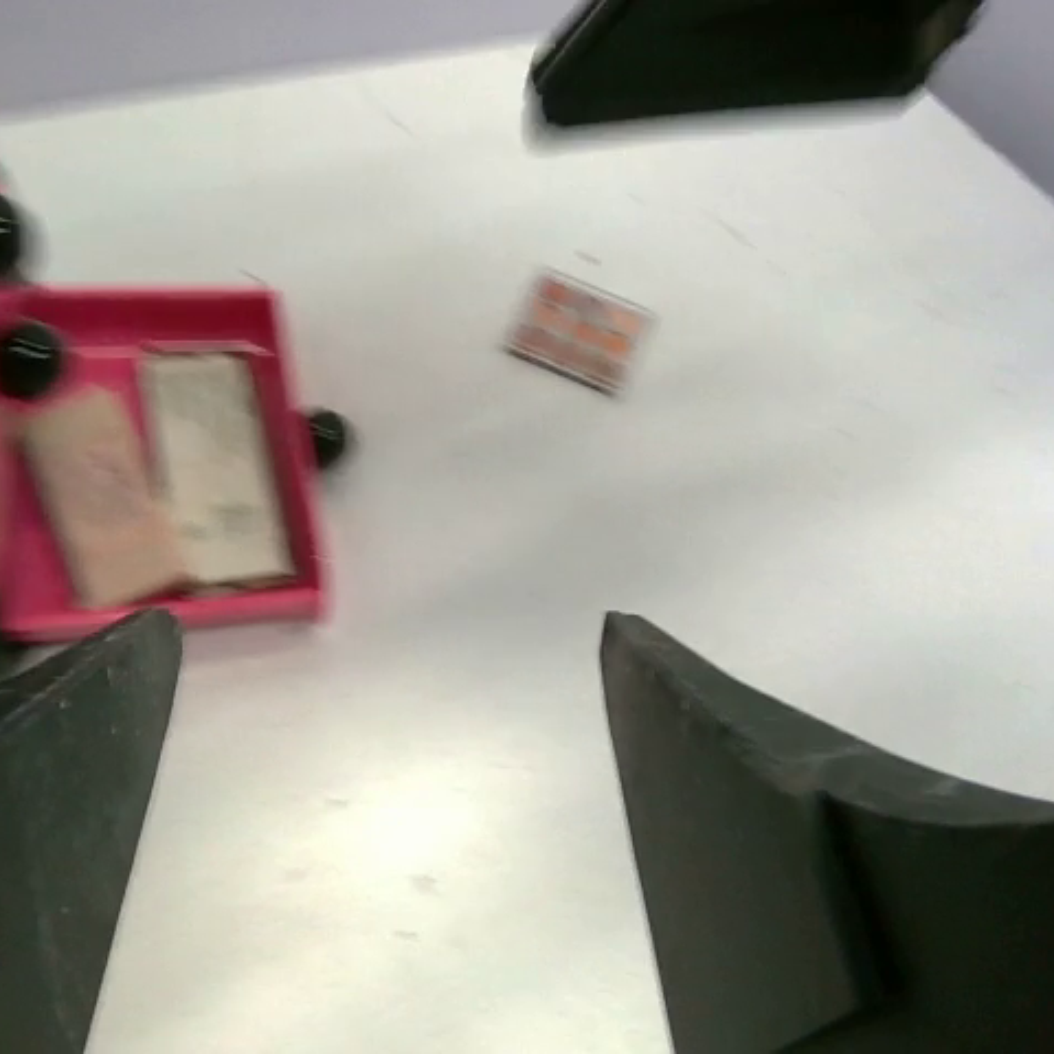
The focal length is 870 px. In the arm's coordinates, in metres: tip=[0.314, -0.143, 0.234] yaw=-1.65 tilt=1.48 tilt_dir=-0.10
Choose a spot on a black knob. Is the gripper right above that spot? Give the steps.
Black knob: at (29, 352)
Spot straight below the gripper: (321, 891)
Offset right in the picture ≈ -0.118 m
Offset up in the picture ≈ 0.153 m
Picture right, in the arm's axes = (cos(yaw), sin(yaw)) = (cos(-1.65), sin(-1.65)) = (-0.079, -0.997)
Picture up, in the arm's axes = (-sin(yaw), cos(yaw)) = (0.997, -0.079)
Move = offset right · picture right + offset up · picture up = -0.118 · (-0.079, -0.997) + 0.153 · (0.997, -0.079) = (0.162, 0.106) m
Target = tip + move = (0.314, -0.143) + (0.162, 0.106) = (0.476, -0.037) m
Distance to move = √(0.162² + 0.106²) = 0.194 m
Lined up (within 0.02 m)? 0.194 ≥ 0.02, so no
